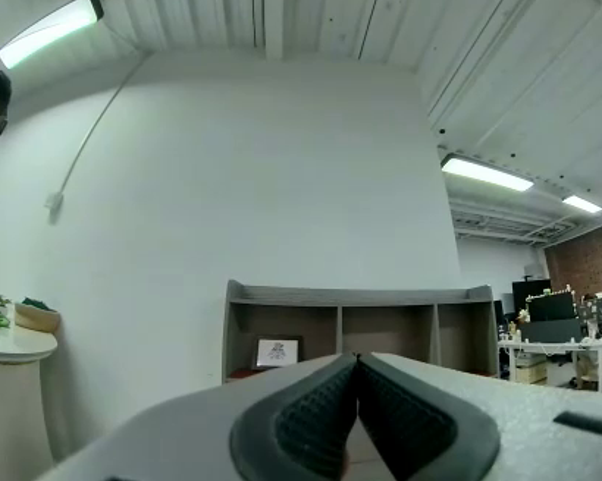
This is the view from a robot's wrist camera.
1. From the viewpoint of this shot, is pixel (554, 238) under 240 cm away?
No.
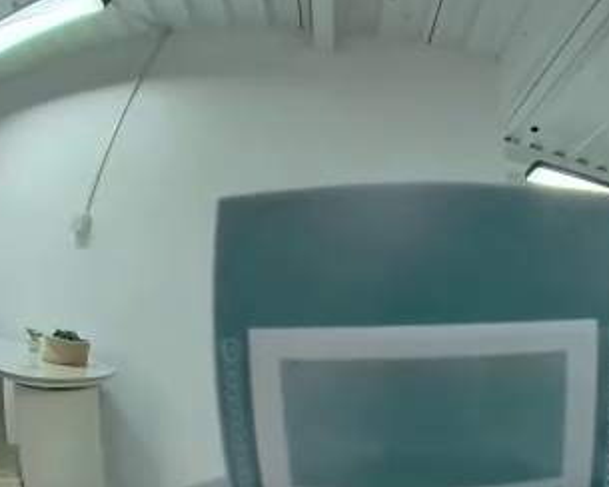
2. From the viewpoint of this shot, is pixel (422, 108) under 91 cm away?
No.
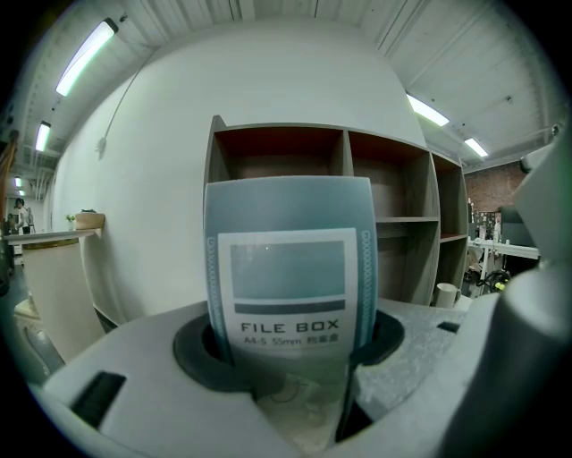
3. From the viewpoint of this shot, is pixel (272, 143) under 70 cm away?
Yes.
